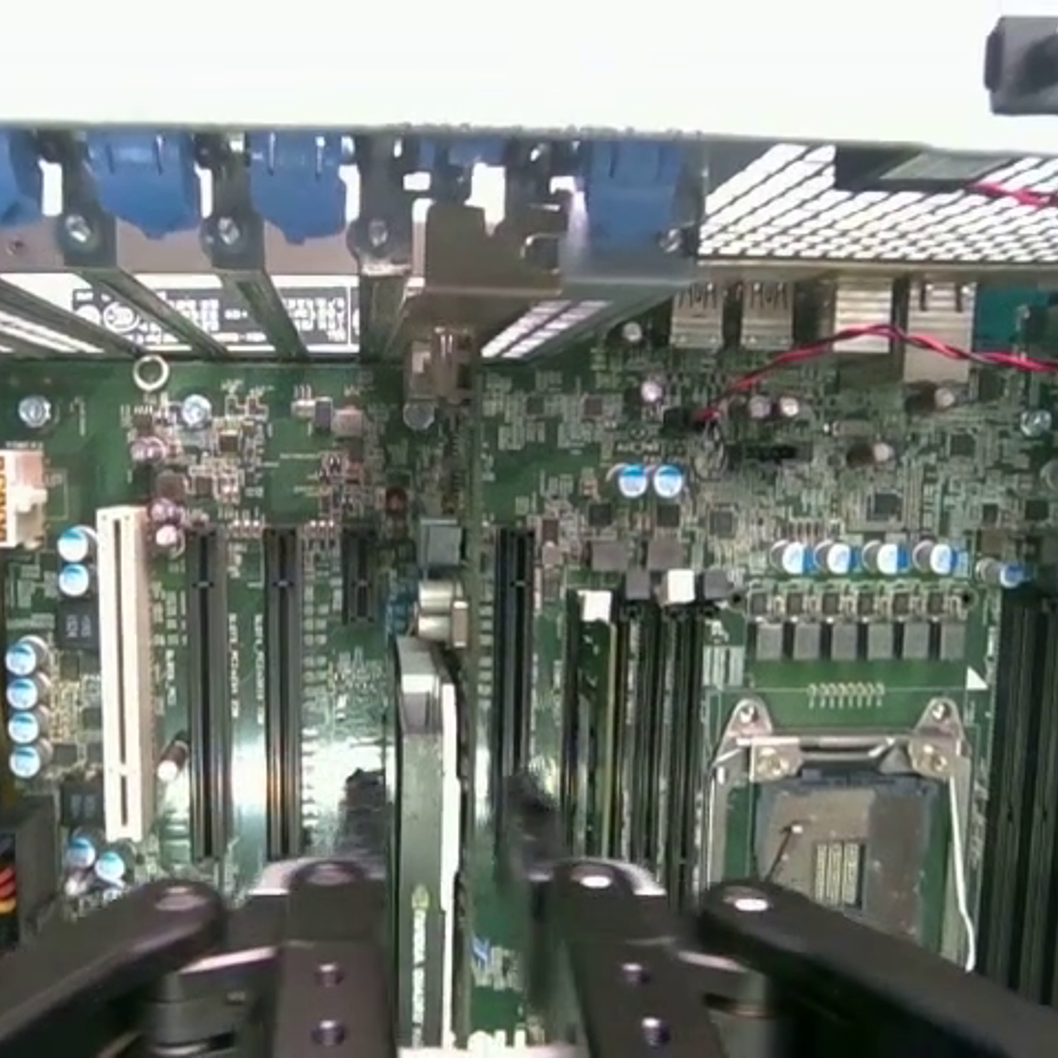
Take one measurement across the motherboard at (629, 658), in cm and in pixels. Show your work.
Physical span ≈ 27.2 cm
Edge pixels: (10, 728), (1002, 617)
Apparent span = √((1002 - 10)² + (728 - 617)²) = 998 px
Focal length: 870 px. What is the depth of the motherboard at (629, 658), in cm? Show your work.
Depth = focal length · physical span / apparent span = 870 · 27.2 / 998 = 23.7 cm
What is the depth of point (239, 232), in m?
0.118
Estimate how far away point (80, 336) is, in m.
0.186
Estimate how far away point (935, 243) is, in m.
0.177
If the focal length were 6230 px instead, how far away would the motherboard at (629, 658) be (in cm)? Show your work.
Depth = focal length · physical span / apparent span = 6230 · 27.2 / 998 = 169.8 cm
